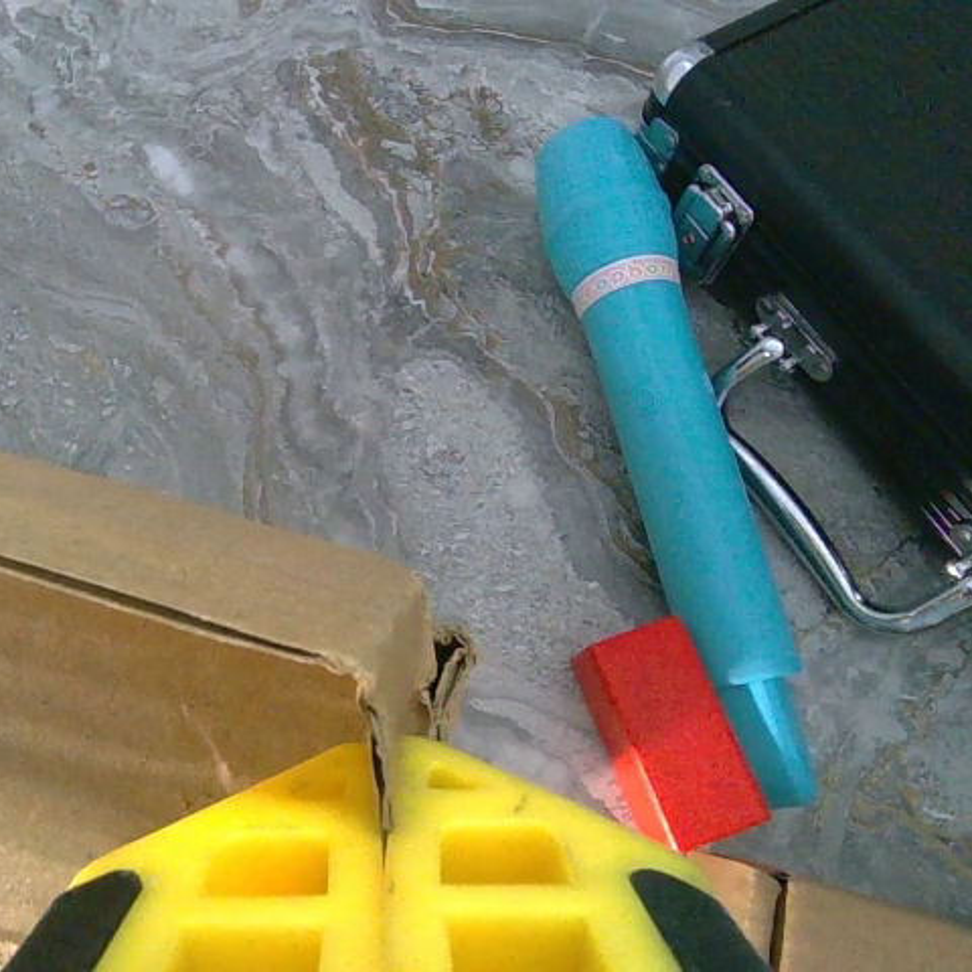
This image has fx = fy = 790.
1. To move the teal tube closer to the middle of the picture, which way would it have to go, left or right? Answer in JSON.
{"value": "left"}
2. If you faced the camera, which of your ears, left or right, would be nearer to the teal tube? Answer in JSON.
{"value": "left"}
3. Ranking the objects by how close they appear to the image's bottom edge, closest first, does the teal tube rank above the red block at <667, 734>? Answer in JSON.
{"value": "no"}
